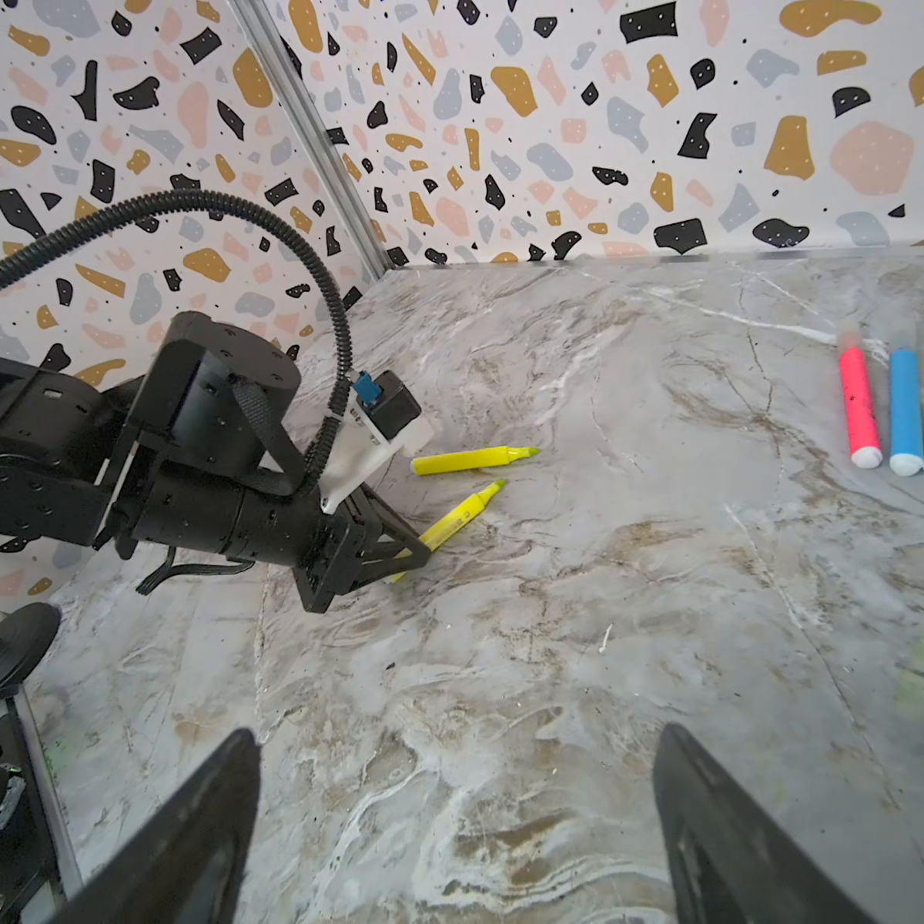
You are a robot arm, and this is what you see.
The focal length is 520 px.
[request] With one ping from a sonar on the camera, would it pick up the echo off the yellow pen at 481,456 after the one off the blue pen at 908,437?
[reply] Yes
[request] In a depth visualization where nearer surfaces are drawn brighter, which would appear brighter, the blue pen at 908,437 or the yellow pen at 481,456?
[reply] The blue pen
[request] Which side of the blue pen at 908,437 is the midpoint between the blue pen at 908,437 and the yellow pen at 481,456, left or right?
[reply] Left
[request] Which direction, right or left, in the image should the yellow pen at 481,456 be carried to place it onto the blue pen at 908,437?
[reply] Right
